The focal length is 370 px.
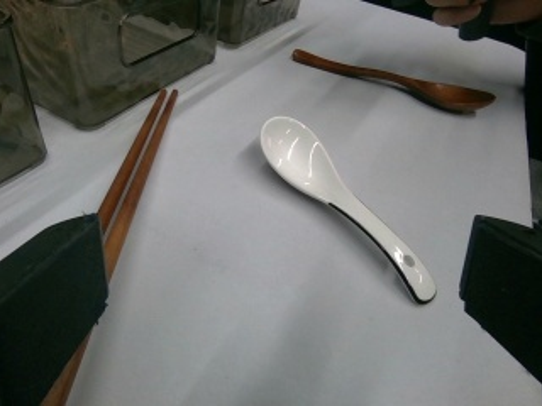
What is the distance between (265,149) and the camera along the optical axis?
218 millimetres

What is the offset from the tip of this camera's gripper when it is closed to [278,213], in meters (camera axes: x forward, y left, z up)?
(0.094, -0.001, 0.001)

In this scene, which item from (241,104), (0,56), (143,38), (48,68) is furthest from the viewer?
(241,104)

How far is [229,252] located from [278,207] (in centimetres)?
4.4

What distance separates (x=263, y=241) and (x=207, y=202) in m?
0.04

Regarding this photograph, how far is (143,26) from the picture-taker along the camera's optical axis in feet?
0.74

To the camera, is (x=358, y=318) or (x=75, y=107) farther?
(x=75, y=107)

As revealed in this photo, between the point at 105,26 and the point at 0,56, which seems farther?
the point at 105,26

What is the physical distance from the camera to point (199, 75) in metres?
0.30

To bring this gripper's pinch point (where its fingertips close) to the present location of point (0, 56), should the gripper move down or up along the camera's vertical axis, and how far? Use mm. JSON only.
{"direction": "up", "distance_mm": 72}

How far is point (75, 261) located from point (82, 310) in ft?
0.04

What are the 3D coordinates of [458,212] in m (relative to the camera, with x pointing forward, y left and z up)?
(0.239, -0.118, -0.006)

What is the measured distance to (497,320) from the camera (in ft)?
0.26

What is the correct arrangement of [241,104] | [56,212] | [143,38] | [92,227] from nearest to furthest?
[92,227]
[56,212]
[143,38]
[241,104]

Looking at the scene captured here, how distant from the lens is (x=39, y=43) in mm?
194

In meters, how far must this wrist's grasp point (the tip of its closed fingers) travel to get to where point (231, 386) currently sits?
0.07

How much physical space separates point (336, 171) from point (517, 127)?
205 mm

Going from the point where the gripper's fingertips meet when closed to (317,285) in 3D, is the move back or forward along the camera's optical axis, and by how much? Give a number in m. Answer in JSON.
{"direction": "forward", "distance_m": 0.066}

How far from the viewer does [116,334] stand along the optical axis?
0.14 meters

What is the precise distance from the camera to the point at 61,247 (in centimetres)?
6.3

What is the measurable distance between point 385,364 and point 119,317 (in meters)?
0.11

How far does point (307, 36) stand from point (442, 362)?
1.129 ft

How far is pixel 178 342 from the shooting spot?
14.7 cm

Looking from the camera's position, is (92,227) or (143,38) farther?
(143,38)

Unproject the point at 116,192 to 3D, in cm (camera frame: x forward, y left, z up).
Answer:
(18.6, 8.0, 0.6)

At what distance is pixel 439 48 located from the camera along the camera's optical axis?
0.45m

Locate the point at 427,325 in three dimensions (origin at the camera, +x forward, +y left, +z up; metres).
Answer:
(0.176, -0.073, -0.058)
